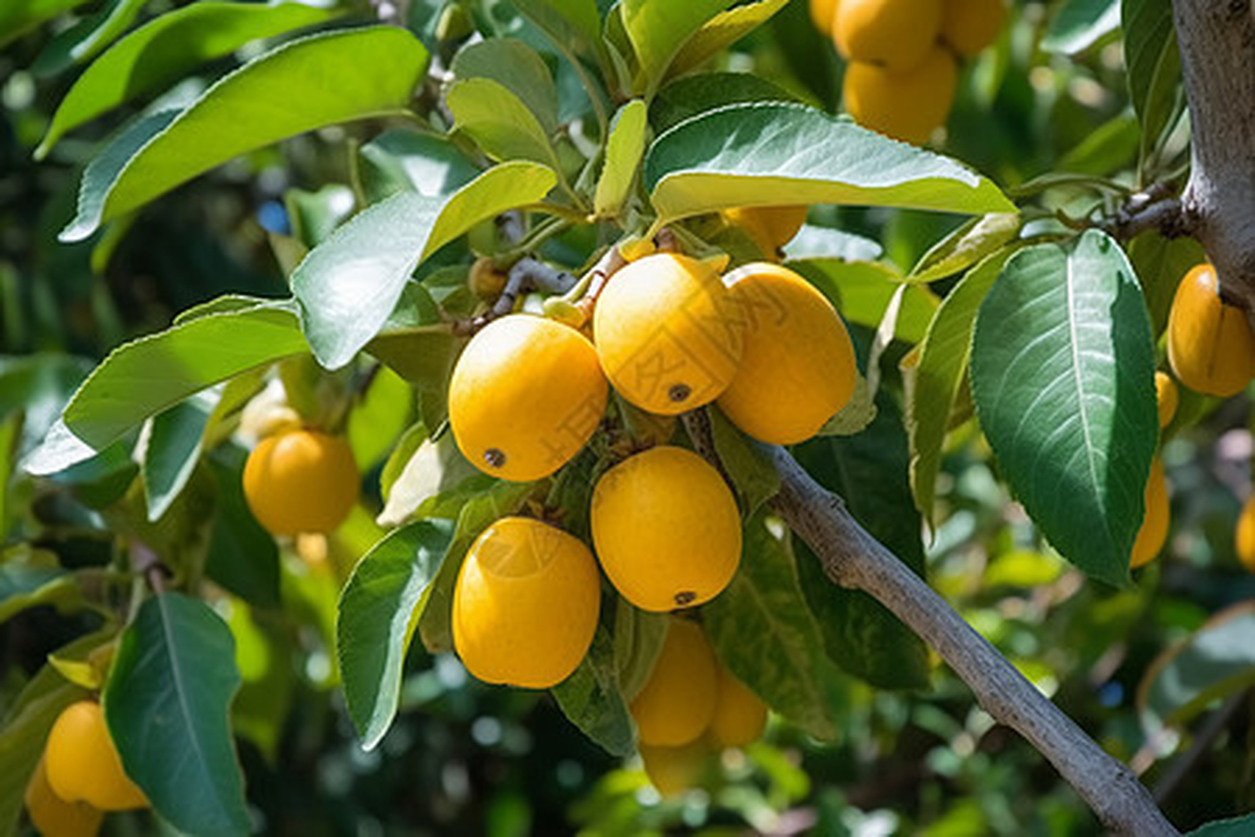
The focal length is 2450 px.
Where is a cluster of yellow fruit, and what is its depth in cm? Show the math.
Pixel: (645, 489)
Opposite edges: (461, 657), (779, 266)
Size in pixels = sqrt((779 - 461)^2 + (657 - 266)^2) = 504 px
Physical size: about 12.1 cm
Distance = focal length * physical size / size in pixels = 2450 * 12.1 / 504 = 58.8 cm
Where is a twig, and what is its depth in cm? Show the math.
Pixel: (1150, 216)
Opposite edges: (1100, 224), (1189, 213)
Size in pixels = sqrt((1189 - 1100)^2 + (224 - 213)^2) = 90 px
Physical size: about 2.5 cm
Distance = focal length * physical size / size in pixels = 2450 * 2.5 / 90 = 68.1 cm
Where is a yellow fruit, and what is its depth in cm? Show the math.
Pixel: (787, 358)
Opposite edges: (779, 266), (796, 442)
Size in pixels = sqrt((796 - 779)^2 + (442 - 266)^2) = 177 px
Physical size: about 4.3 cm
Distance = focal length * physical size / size in pixels = 2450 * 4.3 / 177 = 59.5 cm
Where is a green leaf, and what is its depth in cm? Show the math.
Pixel: (801, 166)
Opposite edges: (648, 154), (997, 188)
Size in pixels = sqrt((997 - 648)^2 + (188 - 154)^2) = 351 px
Physical size: about 8.4 cm
Distance = focal length * physical size / size in pixels = 2450 * 8.4 / 351 = 58.6 cm
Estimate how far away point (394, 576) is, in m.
0.637
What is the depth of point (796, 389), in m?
0.590
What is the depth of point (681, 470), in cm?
59.2
